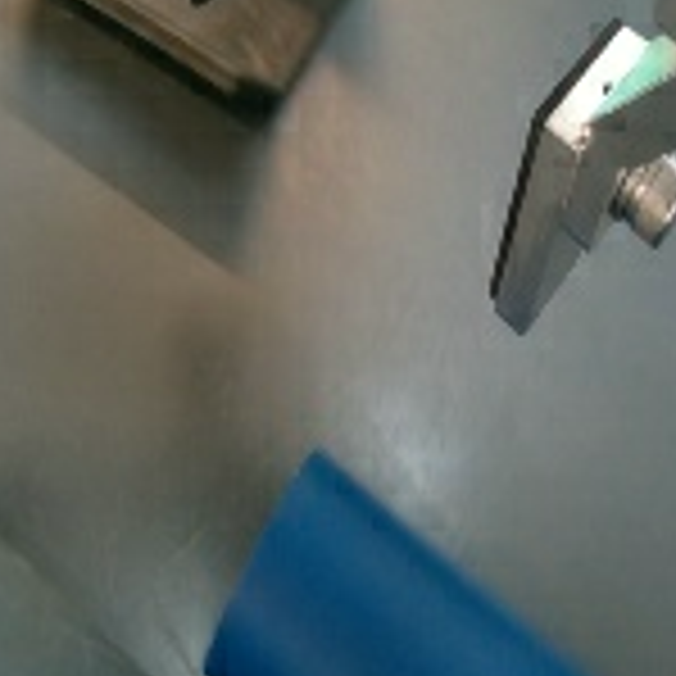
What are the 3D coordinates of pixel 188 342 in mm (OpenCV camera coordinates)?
(-49, 1, 232)

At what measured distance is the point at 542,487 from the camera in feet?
0.734

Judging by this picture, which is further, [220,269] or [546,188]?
[220,269]

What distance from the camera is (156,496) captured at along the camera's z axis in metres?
0.214

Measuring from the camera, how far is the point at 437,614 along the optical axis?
0.174 m

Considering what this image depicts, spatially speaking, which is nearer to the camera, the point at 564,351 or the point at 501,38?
the point at 564,351

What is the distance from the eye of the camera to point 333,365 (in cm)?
23.3

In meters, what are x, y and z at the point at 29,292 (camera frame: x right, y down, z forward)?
(-0.103, -0.011, 0.234)

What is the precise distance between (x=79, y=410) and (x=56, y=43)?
0.395 feet

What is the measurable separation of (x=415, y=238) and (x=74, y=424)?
0.402ft

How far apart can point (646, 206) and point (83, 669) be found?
0.497 ft

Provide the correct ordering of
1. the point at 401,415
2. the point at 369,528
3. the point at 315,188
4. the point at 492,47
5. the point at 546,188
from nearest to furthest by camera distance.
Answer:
the point at 546,188 → the point at 369,528 → the point at 401,415 → the point at 315,188 → the point at 492,47

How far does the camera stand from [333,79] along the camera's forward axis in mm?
275

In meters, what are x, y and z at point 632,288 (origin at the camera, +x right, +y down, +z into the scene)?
(0.104, -0.013, 0.251)

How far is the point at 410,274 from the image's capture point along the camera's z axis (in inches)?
9.72

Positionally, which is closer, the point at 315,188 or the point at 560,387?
the point at 560,387

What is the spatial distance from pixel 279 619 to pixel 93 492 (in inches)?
2.91

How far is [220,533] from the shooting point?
0.212 meters

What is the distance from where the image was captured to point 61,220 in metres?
0.244

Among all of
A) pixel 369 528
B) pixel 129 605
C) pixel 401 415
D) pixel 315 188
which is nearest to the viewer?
pixel 369 528

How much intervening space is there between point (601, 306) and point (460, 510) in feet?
0.253

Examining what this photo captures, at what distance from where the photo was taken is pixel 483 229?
0.255 metres
